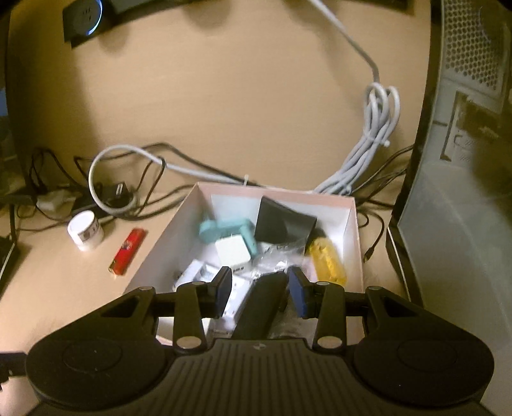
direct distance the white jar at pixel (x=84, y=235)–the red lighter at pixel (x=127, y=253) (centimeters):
8.4
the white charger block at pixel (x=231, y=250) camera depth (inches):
10.5
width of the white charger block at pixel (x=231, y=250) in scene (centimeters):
3.4
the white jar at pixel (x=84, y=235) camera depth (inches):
11.3
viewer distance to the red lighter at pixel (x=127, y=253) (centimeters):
28.6
